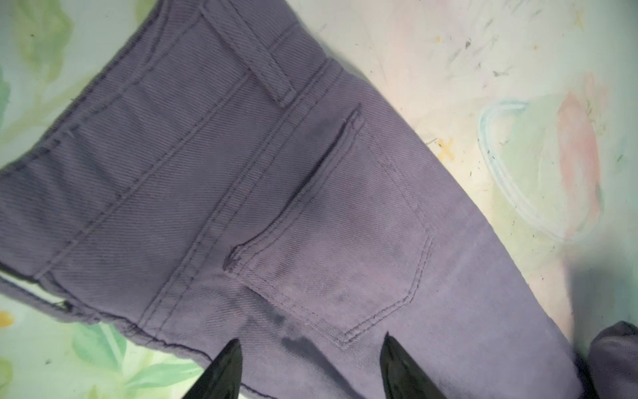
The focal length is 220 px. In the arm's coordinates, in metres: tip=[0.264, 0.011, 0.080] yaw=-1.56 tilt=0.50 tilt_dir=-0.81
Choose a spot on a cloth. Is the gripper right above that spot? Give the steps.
Cloth: at (229, 198)
Going straight down, the gripper lands at: (281, 275)
Error right in the image ≈ -0.030 m
Error up in the image ≈ 0.049 m
Image right, in the arm's axes = (cos(yaw), sin(yaw)) = (cos(-1.56), sin(-1.56)) = (0.011, -1.000)
Image up, in the arm's axes = (-sin(yaw), cos(yaw)) = (1.000, 0.011)
Move = error right · image right + error up · image up = -0.030 · (0.011, -1.000) + 0.049 · (1.000, 0.011) = (0.049, 0.031) m
New position = tip + move = (0.264, 0.011) + (0.049, 0.031) = (0.313, 0.042) m
Length of the move = √(0.049² + 0.031²) = 0.058 m
Lined up (within 0.02 m)? 0.058 ≥ 0.02, so no
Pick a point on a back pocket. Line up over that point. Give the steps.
Back pocket: at (333, 263)
Going straight down, the gripper lands at: (281, 275)
Error right in the image ≈ 0.038 m
Error up in the image ≈ 0.003 m
Image right, in the arm's axes = (cos(yaw), sin(yaw)) = (cos(-1.56), sin(-1.56)) = (0.011, -1.000)
Image up, in the arm's axes = (-sin(yaw), cos(yaw)) = (1.000, 0.011)
Move = error right · image right + error up · image up = 0.038 · (0.011, -1.000) + 0.003 · (1.000, 0.011) = (0.003, -0.038) m
New position = tip + move = (0.264, 0.011) + (0.003, -0.038) = (0.267, -0.027) m
Length of the move = √(0.003² + (-0.038)²) = 0.038 m
Lined up before the move (within 0.02 m)? 0.038 ≥ 0.02, so no
